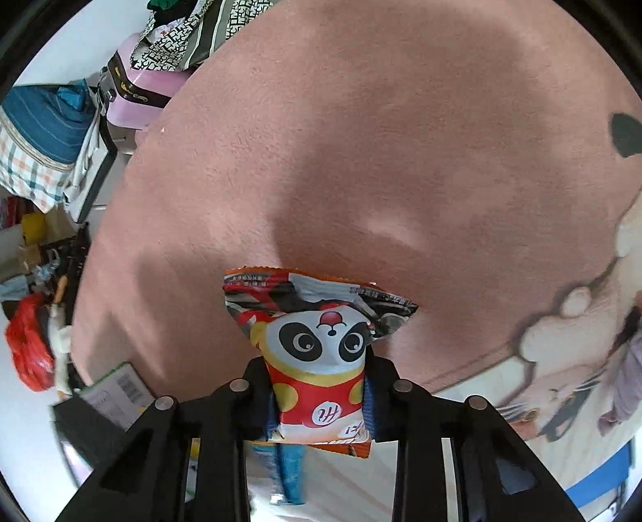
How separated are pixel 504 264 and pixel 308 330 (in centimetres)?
10.3

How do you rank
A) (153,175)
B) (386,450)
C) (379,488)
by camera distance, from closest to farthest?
(153,175)
(386,450)
(379,488)

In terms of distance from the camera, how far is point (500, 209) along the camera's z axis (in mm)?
99

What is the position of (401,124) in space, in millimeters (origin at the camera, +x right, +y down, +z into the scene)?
(37, -63, 100)

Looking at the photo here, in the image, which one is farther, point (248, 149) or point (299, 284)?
point (248, 149)

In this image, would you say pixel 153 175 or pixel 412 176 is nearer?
pixel 412 176

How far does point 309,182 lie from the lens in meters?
0.12

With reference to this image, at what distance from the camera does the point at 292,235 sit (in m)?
0.13

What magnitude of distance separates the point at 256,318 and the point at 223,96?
0.12m

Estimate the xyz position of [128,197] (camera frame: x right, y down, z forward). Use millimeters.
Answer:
(-145, -50, 146)

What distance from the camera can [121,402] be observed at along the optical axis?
16.4 centimetres

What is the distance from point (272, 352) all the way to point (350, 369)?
0.03 metres

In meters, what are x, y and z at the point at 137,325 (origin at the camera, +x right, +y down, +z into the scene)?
(-0.167, 0.056, 0.182)

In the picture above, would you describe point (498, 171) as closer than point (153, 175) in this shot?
Yes

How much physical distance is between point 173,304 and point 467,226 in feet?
0.63

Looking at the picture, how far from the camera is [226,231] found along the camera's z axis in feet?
0.44

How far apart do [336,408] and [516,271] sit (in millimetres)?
111

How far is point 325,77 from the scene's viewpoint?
3.95 inches

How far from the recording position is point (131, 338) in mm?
191

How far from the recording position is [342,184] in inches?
4.51

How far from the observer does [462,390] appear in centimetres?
12.9

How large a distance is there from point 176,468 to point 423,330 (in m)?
0.13

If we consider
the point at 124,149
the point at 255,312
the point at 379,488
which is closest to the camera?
the point at 255,312
